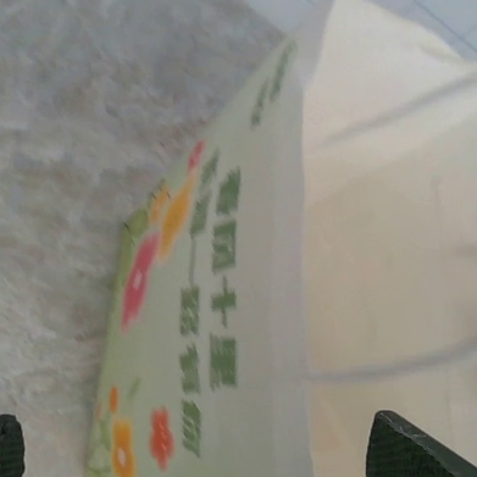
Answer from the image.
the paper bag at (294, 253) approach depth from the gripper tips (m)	0.059
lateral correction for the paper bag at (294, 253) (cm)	right: 3.0
